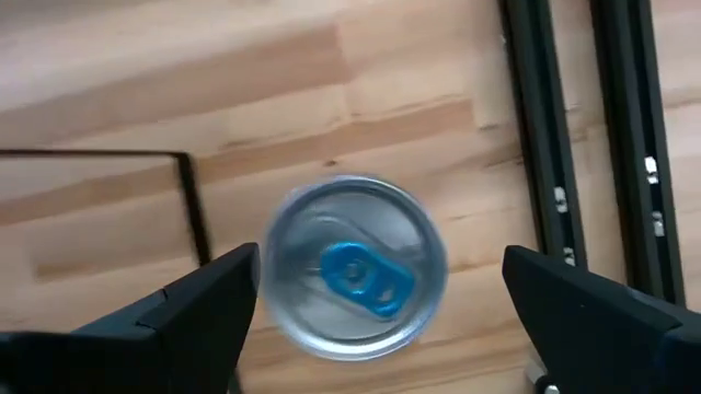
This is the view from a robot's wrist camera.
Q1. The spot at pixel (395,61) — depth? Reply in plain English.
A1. The spot at pixel (395,61) appears at a camera distance of 8.7 in.

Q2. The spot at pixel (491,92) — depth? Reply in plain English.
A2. The spot at pixel (491,92) appears at a camera distance of 8.8 in.

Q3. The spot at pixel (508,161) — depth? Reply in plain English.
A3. The spot at pixel (508,161) appears at a camera distance of 8.9 in.

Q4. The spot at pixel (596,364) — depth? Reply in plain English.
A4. The spot at pixel (596,364) appears at a camera distance of 2.8 in.

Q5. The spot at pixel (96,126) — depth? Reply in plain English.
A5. The spot at pixel (96,126) appears at a camera distance of 8.9 in.

